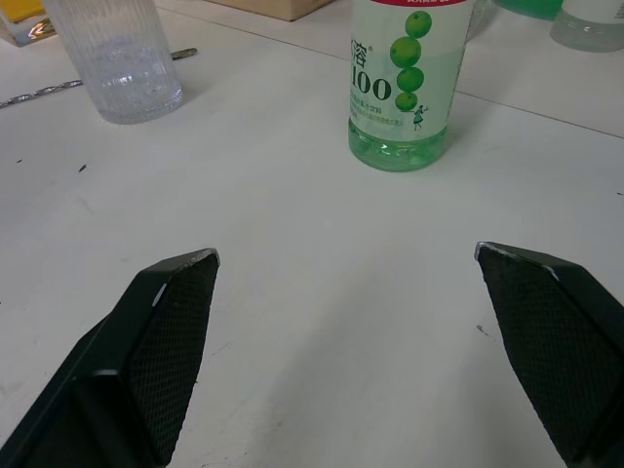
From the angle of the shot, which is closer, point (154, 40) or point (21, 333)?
point (21, 333)

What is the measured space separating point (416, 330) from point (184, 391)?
0.374ft

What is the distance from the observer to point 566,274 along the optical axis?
2.84 inches

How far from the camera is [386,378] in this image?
152 mm

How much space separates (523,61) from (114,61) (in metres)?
0.325

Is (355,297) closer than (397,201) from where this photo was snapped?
Yes

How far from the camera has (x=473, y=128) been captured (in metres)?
0.264

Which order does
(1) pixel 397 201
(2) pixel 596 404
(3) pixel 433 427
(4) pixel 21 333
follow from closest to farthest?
(2) pixel 596 404
(3) pixel 433 427
(4) pixel 21 333
(1) pixel 397 201

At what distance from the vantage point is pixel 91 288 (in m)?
0.191

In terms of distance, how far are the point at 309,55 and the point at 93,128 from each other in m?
0.196

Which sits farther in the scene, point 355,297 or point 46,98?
point 46,98

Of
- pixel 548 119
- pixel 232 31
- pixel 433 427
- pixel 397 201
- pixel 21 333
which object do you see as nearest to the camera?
pixel 433 427

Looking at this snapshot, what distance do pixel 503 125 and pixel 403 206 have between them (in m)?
0.111

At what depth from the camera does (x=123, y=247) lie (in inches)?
8.19

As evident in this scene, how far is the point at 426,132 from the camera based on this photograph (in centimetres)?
22.3

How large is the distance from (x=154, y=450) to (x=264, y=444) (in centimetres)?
8.6

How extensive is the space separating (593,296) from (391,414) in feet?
0.319

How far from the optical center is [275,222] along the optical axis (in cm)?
21.6

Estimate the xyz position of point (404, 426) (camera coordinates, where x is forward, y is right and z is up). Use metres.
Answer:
(0.139, 0.034, -0.072)

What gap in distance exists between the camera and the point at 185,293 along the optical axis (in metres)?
0.078

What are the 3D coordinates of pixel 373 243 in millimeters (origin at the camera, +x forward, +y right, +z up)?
(202, 33, -6)

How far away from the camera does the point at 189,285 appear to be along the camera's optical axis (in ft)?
0.264

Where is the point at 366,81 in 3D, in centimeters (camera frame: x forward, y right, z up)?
(20.6, 3.0, 8.1)
